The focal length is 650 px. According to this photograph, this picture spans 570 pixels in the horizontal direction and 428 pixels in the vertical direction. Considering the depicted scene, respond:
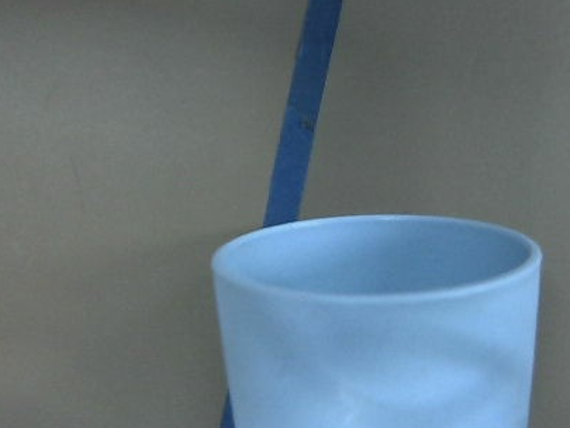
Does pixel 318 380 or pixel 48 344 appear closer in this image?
pixel 318 380

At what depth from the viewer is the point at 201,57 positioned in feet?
0.646

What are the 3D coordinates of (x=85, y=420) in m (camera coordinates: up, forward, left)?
(-0.065, 0.212, 0.063)

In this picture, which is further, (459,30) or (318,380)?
(459,30)

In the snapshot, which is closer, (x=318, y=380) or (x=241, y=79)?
(x=318, y=380)

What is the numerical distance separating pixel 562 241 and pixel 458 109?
53 millimetres

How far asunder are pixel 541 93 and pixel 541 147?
0.64 inches

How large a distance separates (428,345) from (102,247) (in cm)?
10.5

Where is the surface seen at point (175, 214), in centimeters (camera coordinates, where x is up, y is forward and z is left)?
(0.0, 20.3, 3.3)

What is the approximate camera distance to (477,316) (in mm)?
162

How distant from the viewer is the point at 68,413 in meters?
0.212

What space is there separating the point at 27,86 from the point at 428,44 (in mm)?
120

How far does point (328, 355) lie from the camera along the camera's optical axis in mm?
152

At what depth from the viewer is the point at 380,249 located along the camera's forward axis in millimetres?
200

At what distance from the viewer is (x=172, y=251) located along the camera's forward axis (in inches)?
8.05

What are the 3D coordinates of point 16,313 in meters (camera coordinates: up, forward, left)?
(-0.031, 0.209, 0.083)

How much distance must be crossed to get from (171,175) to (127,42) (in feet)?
0.134

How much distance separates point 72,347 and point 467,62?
0.150m

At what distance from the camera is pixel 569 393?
0.206 m

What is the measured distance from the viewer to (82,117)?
0.658 ft

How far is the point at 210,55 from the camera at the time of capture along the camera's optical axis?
0.197 meters
